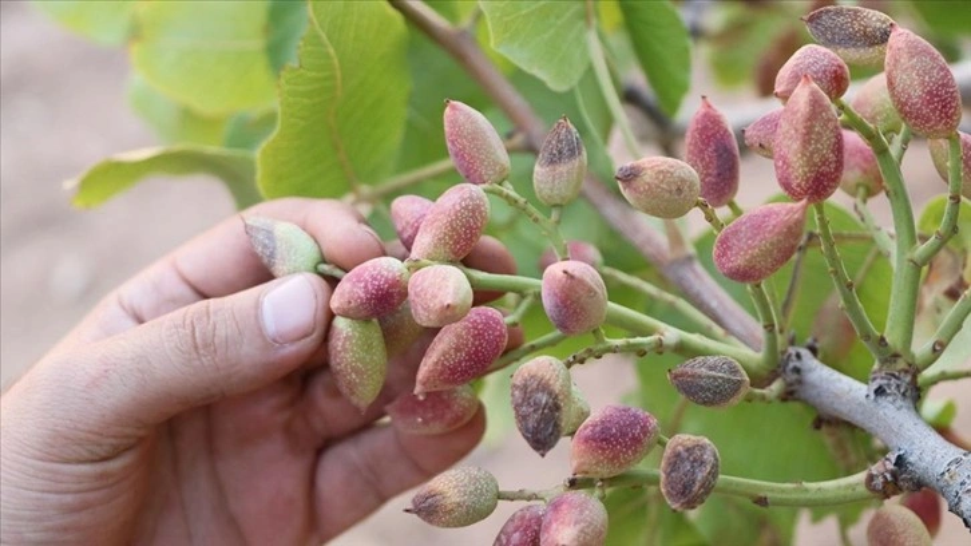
The twig near (847, 288) from the green leaf near (167, 165), distance?
A. 42.6 cm
B. 63.8 cm
C. 19.0 cm
D. 28.4 cm
Answer:
C. 19.0 cm
Tell me the distance between the unripe pistachio near (808, 145) and the pistachio stem near (753, 487).
A. 4.1 cm
B. 6.3 cm
C. 2.6 cm
Answer:
B. 6.3 cm
real length of the twig near (847, 288)?
A. 6.0 cm
B. 2.9 cm
Answer:
B. 2.9 cm
